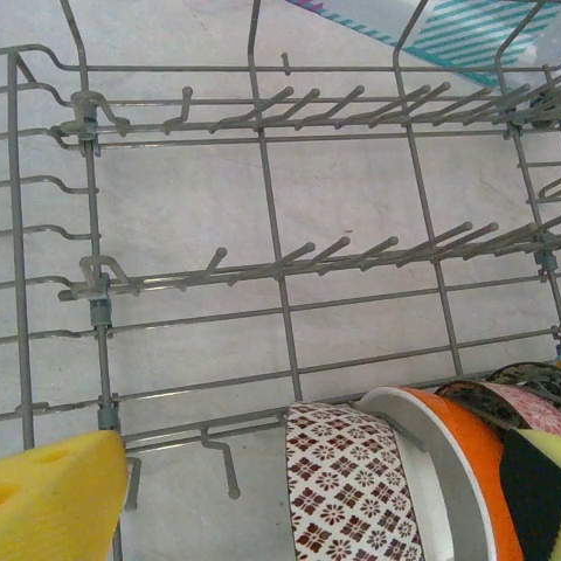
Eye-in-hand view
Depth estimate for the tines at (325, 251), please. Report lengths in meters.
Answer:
0.323
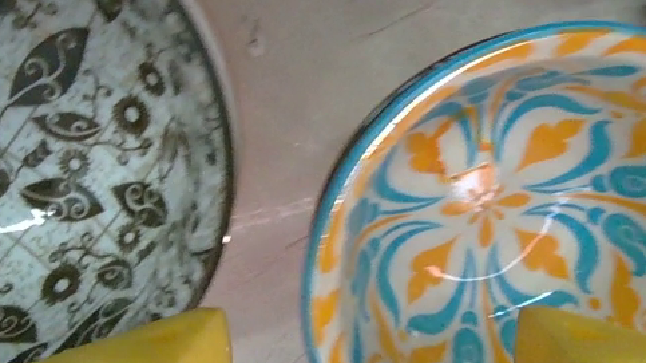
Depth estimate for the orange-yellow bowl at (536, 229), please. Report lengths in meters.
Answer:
0.171
